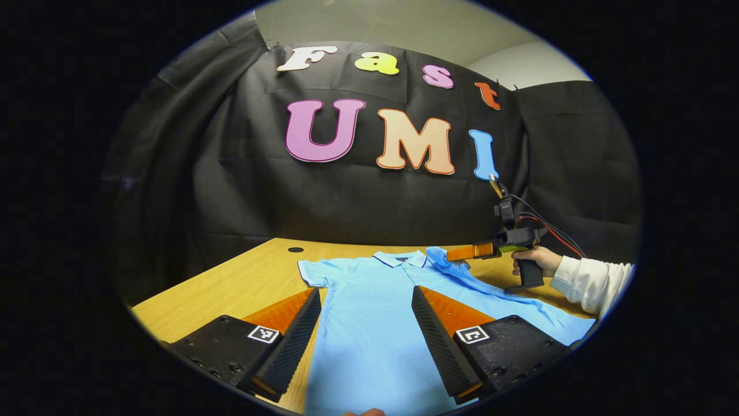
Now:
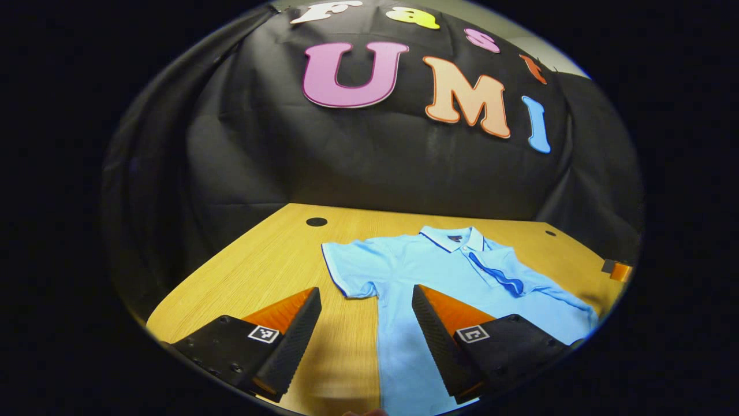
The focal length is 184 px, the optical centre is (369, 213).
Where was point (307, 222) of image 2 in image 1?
[288, 249]
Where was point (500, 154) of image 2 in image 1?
[444, 190]
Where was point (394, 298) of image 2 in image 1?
[340, 290]
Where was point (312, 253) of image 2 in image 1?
[289, 268]
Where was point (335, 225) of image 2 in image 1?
[309, 252]
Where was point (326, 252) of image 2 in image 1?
[300, 266]
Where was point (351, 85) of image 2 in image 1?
[321, 142]
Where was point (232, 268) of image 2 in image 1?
[235, 273]
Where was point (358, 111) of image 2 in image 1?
[326, 164]
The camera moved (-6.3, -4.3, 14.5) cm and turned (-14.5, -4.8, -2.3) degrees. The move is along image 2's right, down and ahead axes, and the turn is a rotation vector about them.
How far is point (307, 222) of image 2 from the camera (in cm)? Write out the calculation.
Match in image 1: (288, 249)
Lens distortion: too large to triangulate
Depth ≈ 41.9 cm
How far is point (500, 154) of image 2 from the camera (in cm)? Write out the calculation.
Match in image 1: (444, 190)
Lens distortion: too large to triangulate
Depth ≈ 46.7 cm
